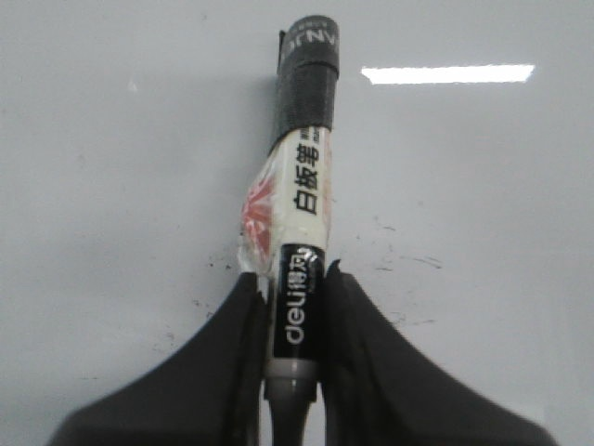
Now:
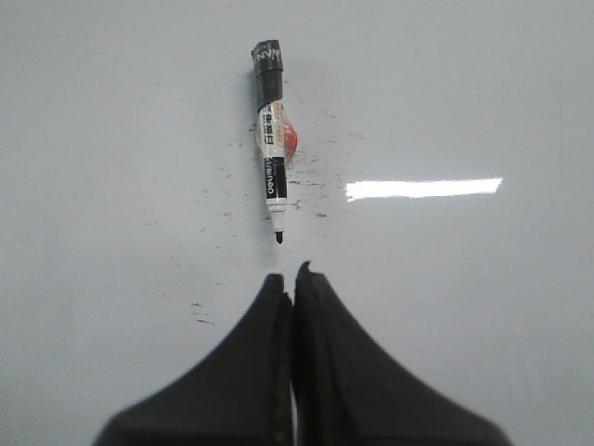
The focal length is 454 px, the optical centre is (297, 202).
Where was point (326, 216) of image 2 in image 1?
hidden
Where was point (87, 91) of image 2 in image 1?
out of view
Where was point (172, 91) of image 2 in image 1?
[108, 174]
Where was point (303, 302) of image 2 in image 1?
on the gripper
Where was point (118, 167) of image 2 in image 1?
[30, 296]
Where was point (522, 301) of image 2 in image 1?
out of view
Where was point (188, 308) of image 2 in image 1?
out of view
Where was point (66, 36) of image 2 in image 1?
out of view
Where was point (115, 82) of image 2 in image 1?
[8, 155]
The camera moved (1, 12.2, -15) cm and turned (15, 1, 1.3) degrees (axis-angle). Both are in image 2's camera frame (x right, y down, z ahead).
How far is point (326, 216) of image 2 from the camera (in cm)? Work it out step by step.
In image 1: hidden, so can't triangulate
Depth by eye ~ 33.0 cm
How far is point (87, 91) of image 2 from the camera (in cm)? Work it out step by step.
In image 1: out of view, so can't triangulate
Depth by eye ~ 33.9 cm
